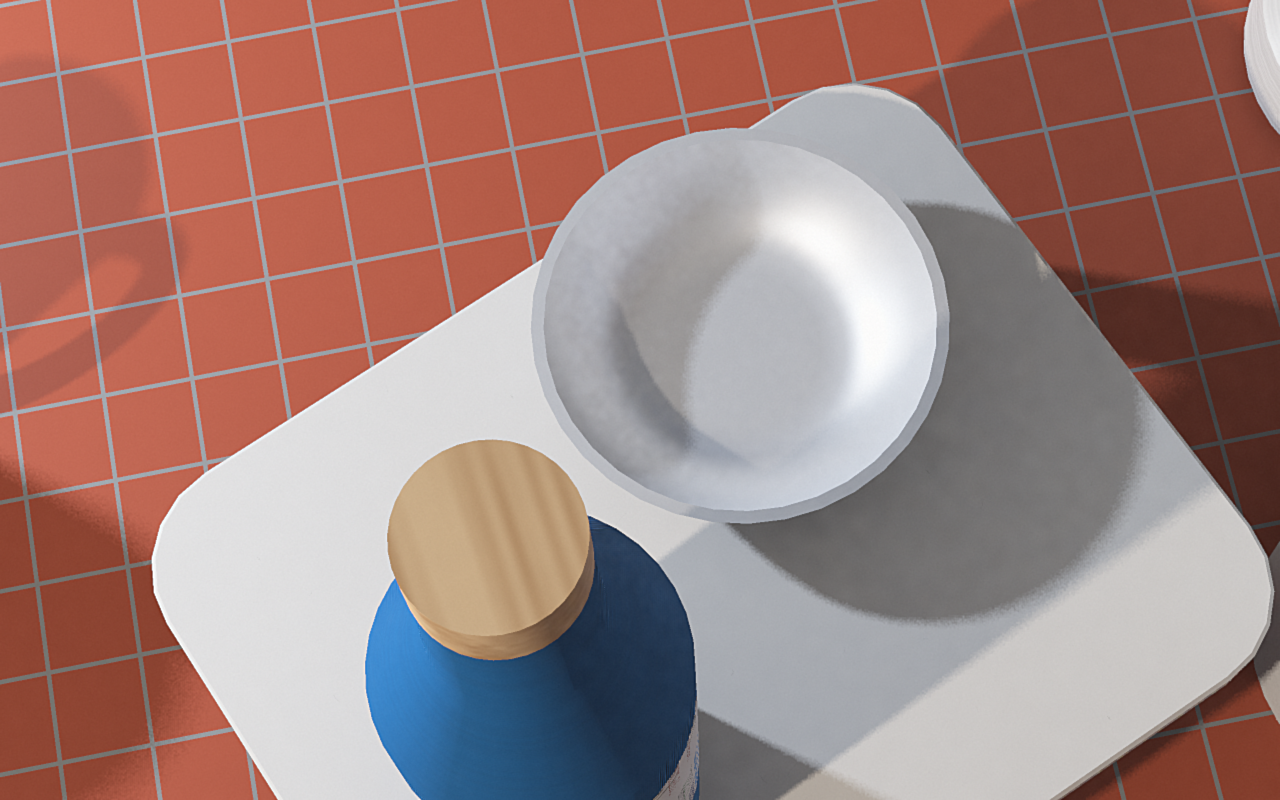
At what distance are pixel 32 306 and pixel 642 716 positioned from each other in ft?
1.117

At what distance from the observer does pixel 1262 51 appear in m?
0.733

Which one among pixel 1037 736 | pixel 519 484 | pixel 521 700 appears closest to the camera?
pixel 519 484

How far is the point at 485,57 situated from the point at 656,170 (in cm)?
14.4

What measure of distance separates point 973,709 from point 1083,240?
0.178 metres

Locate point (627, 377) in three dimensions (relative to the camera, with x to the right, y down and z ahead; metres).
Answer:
(-0.003, -0.005, 0.637)

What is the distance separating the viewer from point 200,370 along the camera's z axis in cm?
73.8

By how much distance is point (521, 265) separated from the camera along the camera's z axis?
74.4cm

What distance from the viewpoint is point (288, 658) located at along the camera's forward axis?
0.624 metres

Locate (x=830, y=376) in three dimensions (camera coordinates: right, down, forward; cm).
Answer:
(4.6, -0.6, 63.7)

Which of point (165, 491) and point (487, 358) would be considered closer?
point (487, 358)

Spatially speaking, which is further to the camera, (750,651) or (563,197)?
(563,197)

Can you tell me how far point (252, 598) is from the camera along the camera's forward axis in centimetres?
62.8

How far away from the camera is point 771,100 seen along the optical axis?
757 millimetres

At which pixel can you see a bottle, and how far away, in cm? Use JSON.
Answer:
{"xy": [527, 642], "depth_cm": 39.7}

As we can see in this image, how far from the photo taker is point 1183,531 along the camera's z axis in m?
0.627

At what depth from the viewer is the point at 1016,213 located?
74.5 cm

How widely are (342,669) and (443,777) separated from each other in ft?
0.531
